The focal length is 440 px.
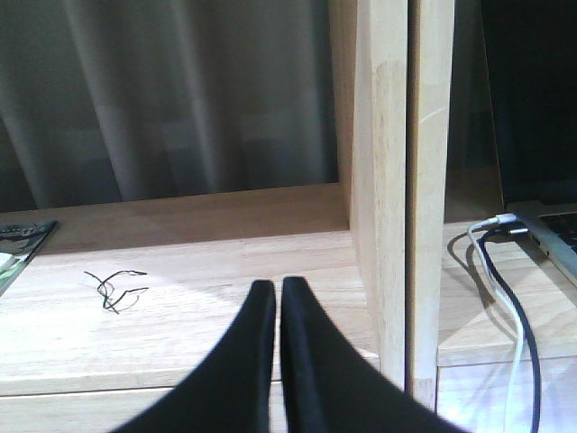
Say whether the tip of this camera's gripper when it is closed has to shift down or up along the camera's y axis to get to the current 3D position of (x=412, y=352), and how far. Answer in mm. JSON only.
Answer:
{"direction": "down", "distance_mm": 76}

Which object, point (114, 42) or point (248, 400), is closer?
point (248, 400)

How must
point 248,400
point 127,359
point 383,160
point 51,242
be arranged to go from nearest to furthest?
1. point 248,400
2. point 383,160
3. point 127,359
4. point 51,242

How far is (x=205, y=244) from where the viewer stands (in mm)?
479

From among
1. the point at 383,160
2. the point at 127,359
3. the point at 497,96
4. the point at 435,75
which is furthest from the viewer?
the point at 497,96

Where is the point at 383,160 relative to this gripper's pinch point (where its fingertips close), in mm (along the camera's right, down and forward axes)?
(60, -52, 136)

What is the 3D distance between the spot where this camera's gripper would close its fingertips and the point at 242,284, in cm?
29.4

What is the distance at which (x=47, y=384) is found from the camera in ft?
1.079

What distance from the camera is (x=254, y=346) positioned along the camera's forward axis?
0.078 m

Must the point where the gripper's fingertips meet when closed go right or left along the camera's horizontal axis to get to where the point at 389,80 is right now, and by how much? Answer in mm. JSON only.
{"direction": "right", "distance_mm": 59}

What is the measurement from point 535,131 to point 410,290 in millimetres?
305

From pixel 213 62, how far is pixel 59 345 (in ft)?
1.257

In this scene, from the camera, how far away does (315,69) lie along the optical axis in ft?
1.961

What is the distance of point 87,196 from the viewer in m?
0.682

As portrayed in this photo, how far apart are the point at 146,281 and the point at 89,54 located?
31.3 centimetres

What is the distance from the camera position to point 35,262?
1.586ft

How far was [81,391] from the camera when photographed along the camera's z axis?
1.086 ft

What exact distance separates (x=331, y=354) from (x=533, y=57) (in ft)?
1.623

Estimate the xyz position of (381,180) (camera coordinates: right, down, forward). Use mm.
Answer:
(61, -10, 262)

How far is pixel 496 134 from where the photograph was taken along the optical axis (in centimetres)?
49.3

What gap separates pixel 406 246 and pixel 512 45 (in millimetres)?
310

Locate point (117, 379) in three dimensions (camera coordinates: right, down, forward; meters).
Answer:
(-0.116, 0.132, 0.327)

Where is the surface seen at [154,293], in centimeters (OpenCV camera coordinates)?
(-11.2, 8.7, 40.7)

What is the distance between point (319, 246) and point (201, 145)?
265 mm

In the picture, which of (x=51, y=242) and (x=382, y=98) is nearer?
(x=382, y=98)

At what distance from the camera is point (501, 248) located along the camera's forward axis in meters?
0.419

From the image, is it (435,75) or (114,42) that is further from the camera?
(114,42)
